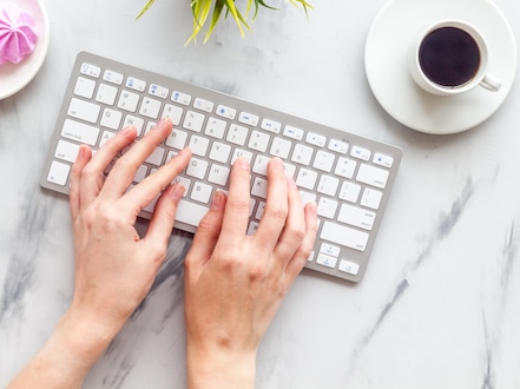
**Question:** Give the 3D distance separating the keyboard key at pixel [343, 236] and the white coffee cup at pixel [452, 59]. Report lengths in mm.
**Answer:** 171

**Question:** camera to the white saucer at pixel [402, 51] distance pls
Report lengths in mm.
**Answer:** 869

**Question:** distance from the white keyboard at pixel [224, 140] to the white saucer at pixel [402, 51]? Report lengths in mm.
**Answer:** 166

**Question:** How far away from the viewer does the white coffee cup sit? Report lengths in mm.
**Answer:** 834

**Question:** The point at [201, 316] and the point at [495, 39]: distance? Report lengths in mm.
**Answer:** 335

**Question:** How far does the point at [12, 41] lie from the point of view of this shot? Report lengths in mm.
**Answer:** 841

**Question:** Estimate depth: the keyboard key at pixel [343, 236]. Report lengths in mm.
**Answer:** 874

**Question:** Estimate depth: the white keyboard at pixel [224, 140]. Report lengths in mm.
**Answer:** 869

